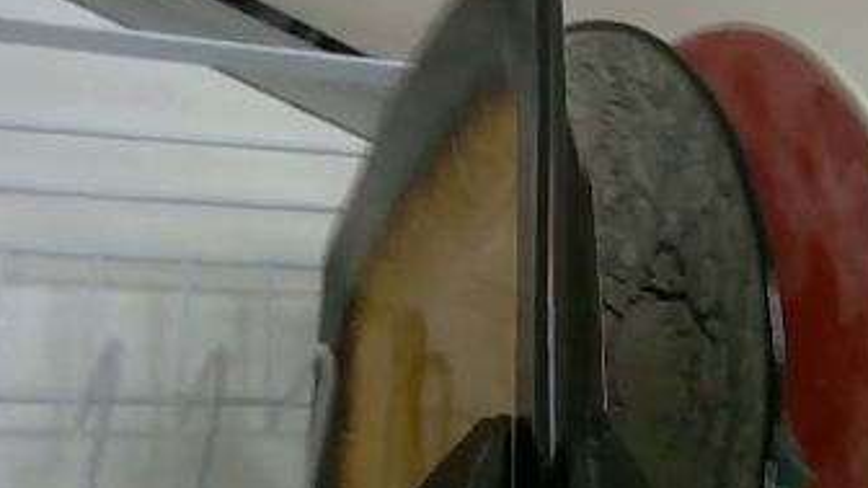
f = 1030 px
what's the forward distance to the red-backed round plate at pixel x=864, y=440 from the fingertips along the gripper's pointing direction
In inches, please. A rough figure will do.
1 in
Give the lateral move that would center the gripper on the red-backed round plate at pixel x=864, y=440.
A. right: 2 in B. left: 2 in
A
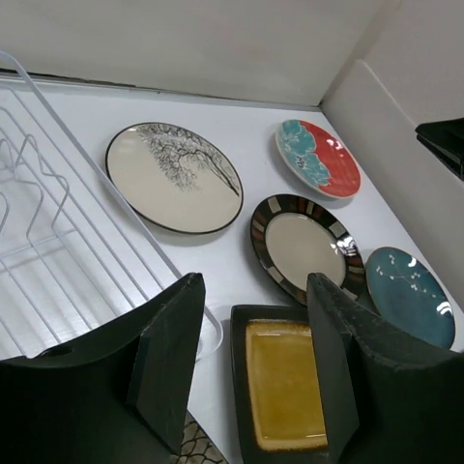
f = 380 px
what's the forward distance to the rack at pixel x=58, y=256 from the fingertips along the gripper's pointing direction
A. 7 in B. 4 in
A
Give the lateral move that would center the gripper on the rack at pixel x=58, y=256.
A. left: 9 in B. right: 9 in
A
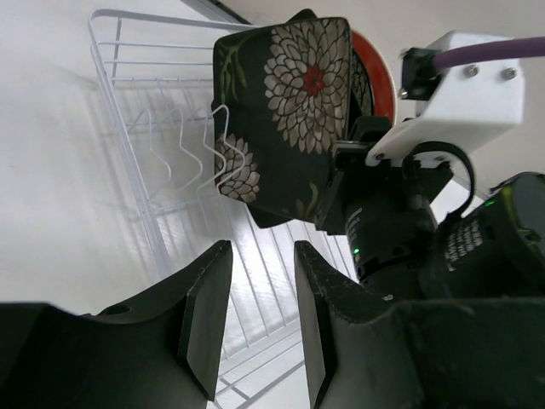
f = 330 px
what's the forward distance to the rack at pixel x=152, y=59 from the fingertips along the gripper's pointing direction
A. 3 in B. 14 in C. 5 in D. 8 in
B
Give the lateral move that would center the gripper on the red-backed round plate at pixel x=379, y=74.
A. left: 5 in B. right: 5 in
B
